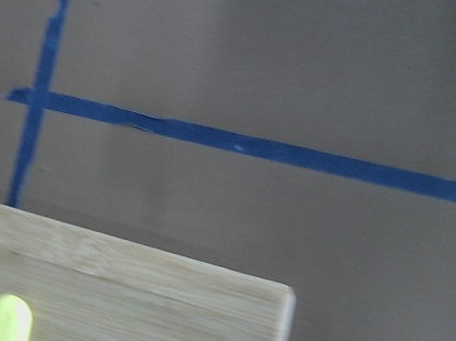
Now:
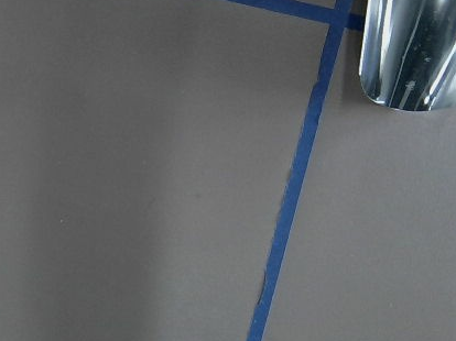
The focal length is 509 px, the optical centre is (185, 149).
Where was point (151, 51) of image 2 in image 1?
out of view
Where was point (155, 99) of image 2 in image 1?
out of view
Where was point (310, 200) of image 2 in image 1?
out of view
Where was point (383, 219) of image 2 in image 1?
out of view
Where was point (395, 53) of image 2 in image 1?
out of view
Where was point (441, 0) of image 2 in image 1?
out of view
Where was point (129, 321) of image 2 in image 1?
out of view
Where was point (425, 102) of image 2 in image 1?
out of view
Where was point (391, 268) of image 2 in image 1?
out of view
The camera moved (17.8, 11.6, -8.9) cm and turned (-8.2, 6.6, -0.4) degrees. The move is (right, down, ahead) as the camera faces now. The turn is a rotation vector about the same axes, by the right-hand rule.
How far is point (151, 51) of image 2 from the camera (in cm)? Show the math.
In image 1: out of view, so can't triangulate
Estimated depth ≈ 34.8 cm
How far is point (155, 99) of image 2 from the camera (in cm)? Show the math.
In image 1: out of view, so can't triangulate
Estimated depth ≈ 35.1 cm
